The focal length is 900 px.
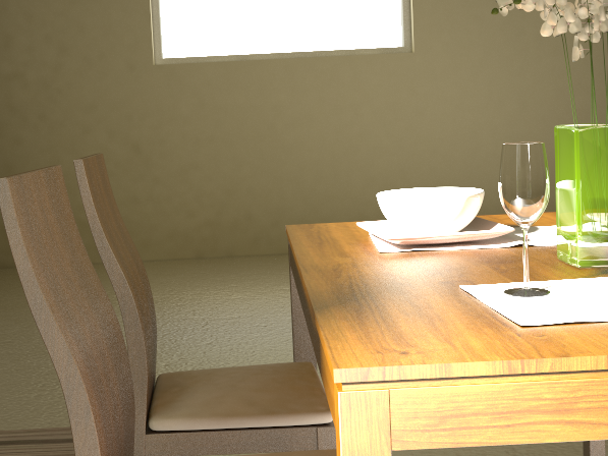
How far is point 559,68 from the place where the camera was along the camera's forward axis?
710cm

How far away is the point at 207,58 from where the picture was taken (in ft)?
23.0

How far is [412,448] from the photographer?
1.07m

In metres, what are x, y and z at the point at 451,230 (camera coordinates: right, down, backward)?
(0.31, 0.00, -1.95)

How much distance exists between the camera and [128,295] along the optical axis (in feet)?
6.04

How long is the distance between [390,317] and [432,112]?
19.5 ft

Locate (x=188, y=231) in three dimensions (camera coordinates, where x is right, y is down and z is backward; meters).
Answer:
(-0.91, 0.03, -7.08)

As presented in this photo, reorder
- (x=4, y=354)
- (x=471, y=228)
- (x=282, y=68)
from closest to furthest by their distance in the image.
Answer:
(x=471, y=228)
(x=4, y=354)
(x=282, y=68)

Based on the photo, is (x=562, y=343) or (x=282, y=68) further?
(x=282, y=68)

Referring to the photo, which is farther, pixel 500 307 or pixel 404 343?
pixel 500 307

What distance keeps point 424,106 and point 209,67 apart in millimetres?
1702

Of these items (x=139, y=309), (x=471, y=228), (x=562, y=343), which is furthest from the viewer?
(x=471, y=228)

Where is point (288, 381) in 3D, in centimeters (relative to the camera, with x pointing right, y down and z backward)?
(-4, 35, -207)

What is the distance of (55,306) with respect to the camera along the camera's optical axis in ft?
4.19

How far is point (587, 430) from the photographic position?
108 centimetres

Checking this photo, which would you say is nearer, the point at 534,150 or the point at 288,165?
the point at 534,150

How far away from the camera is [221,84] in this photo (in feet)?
22.8

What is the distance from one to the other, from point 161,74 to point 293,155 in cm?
120

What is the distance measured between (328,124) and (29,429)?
425cm

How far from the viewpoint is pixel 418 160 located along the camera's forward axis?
23.4 ft

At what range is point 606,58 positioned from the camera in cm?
711

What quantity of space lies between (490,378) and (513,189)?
15.3 inches

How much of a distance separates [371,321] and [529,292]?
0.91ft
